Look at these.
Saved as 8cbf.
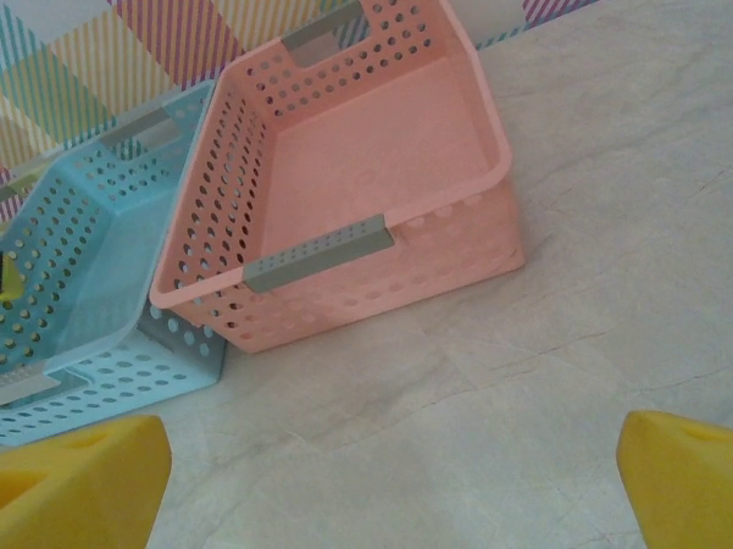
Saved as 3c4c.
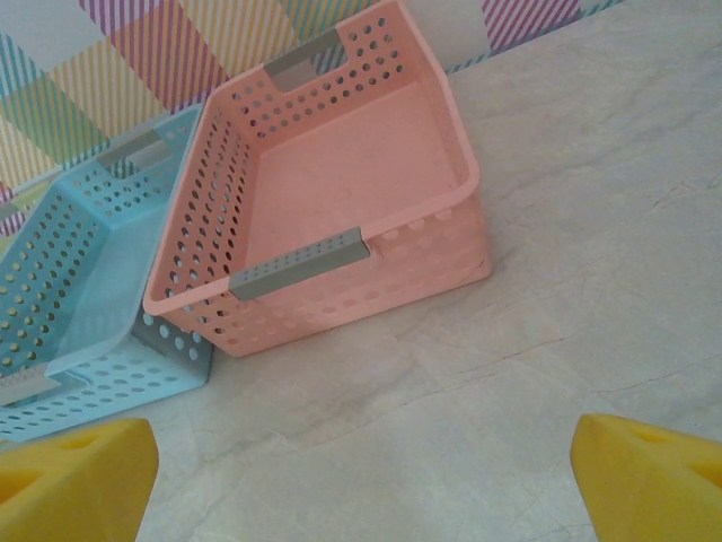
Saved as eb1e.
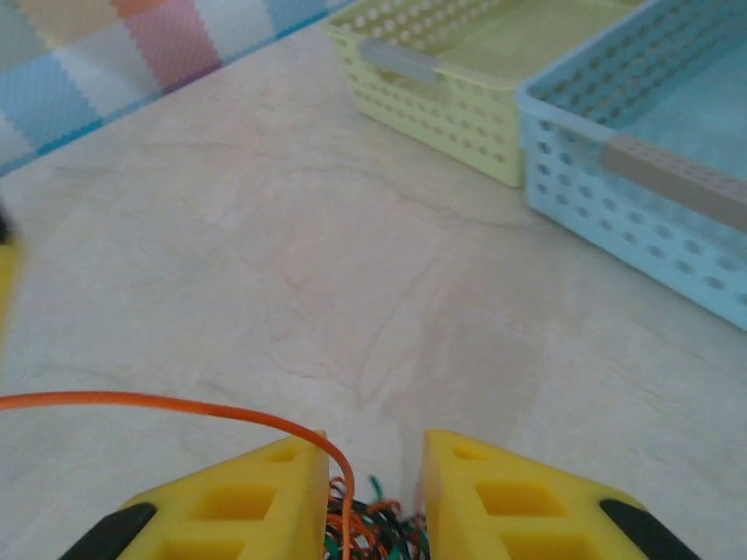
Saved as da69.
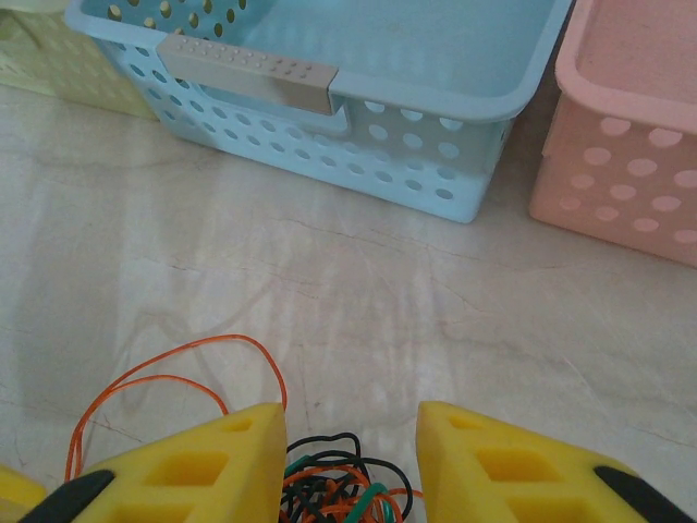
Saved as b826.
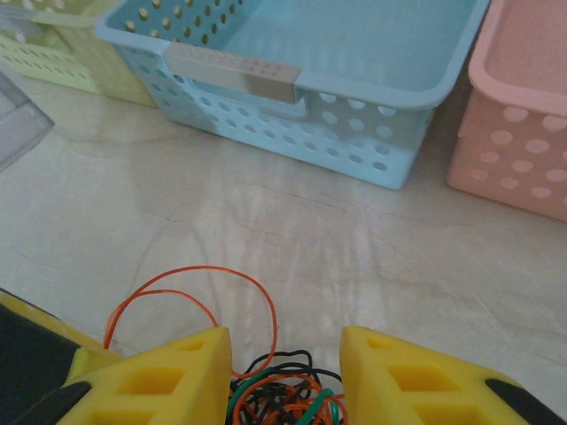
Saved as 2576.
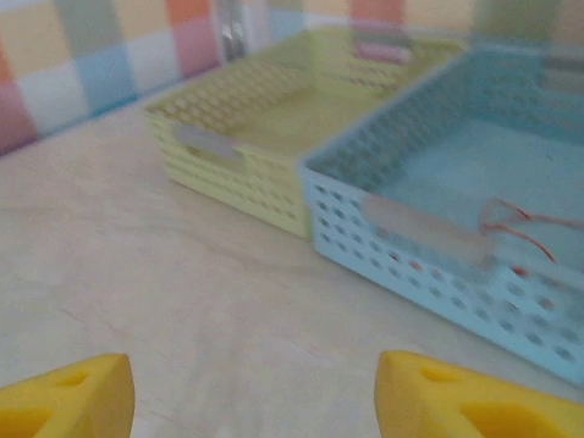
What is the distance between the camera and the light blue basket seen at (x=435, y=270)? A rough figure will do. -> 29 cm
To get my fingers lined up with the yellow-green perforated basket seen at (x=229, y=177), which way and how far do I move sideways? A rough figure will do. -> left by 2 cm
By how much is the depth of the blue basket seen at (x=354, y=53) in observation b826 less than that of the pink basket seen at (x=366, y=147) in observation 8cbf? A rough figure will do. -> 13 cm
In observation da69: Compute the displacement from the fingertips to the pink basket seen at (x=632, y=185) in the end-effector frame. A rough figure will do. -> right by 10 cm; up by 3 cm; forward by 8 cm
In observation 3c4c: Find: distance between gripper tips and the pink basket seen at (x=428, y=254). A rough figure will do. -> 16 cm
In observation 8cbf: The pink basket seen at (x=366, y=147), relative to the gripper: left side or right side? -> left
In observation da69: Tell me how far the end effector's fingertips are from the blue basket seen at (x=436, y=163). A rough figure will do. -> 12 cm
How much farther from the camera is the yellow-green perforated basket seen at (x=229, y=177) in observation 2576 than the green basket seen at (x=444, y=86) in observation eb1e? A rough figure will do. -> 13 cm
